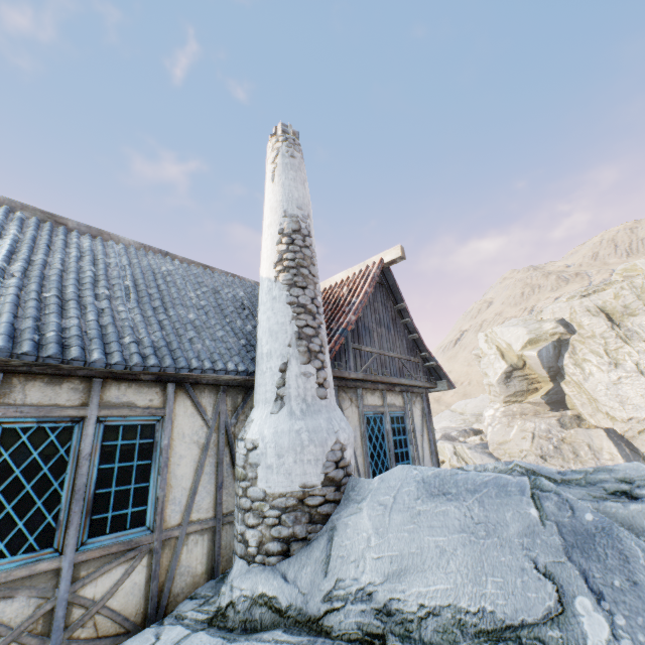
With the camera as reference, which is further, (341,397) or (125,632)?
(341,397)

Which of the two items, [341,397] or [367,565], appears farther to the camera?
[341,397]

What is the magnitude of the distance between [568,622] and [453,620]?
83 cm

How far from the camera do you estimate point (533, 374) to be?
31.7 metres

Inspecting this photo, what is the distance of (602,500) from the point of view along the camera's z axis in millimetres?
3334

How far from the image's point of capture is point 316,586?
326 centimetres

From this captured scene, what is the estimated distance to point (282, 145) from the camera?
624 cm

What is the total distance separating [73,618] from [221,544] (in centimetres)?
159

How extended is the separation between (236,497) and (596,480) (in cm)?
439

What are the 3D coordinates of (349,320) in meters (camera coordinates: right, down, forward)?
(0.50, -0.03, 6.04)

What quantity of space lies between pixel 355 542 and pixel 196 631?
69.8 inches

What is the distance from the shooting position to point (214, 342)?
204 inches

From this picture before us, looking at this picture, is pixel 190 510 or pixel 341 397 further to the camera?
pixel 341 397

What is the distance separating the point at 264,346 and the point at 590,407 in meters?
32.8

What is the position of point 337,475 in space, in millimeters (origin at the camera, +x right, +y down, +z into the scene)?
(187, 1957, 4133)

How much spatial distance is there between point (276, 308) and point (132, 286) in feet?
7.94

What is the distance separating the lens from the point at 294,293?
505cm

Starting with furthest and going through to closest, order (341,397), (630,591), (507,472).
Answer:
(341,397)
(507,472)
(630,591)

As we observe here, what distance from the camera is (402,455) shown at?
6891mm

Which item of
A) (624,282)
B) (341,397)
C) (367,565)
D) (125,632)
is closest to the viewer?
(367,565)

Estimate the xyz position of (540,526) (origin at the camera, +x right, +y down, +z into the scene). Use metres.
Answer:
(2.05, 1.92, 3.03)

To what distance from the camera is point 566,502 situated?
3.18 metres

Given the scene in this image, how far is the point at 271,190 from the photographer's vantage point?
5922 mm
